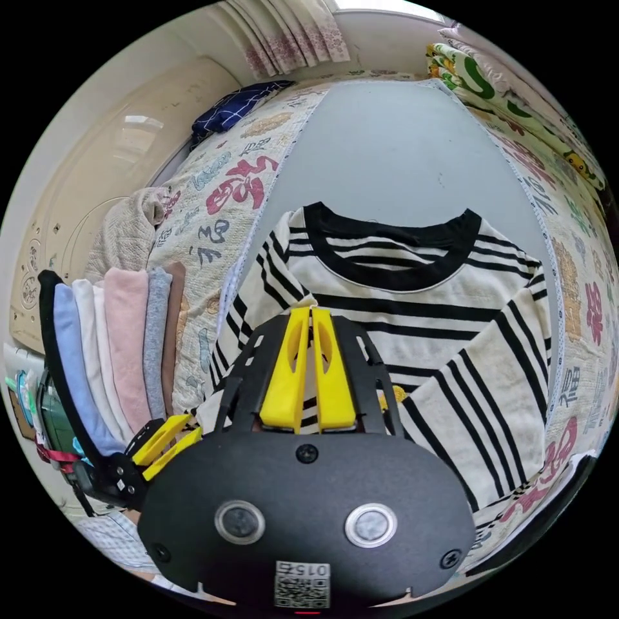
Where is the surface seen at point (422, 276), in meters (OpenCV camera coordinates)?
(0.118, -0.039, 0.161)

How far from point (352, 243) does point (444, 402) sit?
203 mm

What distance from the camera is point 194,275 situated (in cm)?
33.3

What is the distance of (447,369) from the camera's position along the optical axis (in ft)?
0.479

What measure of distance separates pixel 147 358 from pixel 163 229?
41.9 centimetres

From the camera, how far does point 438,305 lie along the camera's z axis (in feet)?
0.509

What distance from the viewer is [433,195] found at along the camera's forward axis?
0.603 feet

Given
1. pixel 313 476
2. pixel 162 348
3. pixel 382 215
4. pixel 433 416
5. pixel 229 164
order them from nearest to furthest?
pixel 313 476 → pixel 433 416 → pixel 382 215 → pixel 162 348 → pixel 229 164

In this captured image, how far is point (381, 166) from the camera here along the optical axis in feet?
0.720

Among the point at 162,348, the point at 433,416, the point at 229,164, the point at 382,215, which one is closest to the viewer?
the point at 433,416

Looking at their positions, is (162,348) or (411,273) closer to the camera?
(411,273)

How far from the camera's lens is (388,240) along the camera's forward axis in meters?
0.176

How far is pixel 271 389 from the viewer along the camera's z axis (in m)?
0.070

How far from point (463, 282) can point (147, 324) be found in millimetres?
474

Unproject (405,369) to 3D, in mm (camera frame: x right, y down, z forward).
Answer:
(98, 54, 161)

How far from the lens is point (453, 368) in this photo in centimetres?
14.3

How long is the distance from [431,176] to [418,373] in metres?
0.282

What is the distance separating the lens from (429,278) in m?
0.158

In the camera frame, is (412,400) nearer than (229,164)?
Yes

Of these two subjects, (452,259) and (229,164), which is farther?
(229,164)

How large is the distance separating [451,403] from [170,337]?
46.0cm

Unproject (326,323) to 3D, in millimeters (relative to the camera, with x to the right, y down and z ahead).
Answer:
(12, 5, 105)

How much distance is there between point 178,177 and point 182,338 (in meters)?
0.664
